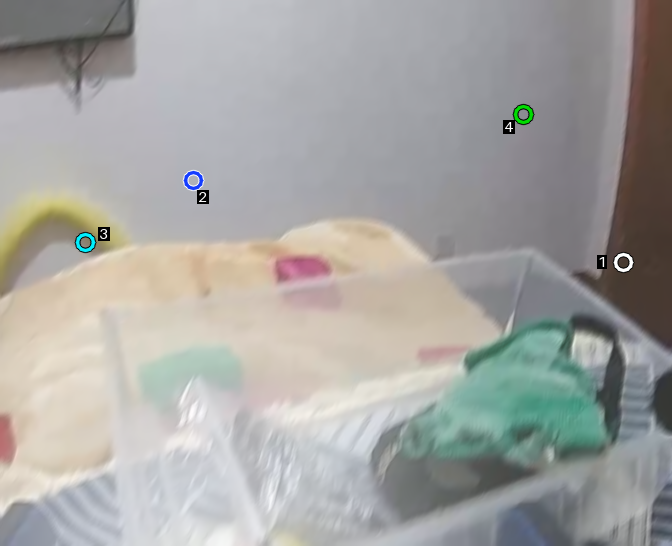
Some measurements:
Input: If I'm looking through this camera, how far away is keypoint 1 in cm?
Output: 215 centimeters
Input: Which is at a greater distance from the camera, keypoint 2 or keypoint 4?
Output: Keypoint 4
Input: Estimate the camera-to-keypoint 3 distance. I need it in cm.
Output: 139 centimeters
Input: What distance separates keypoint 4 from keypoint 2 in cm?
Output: 119 centimeters
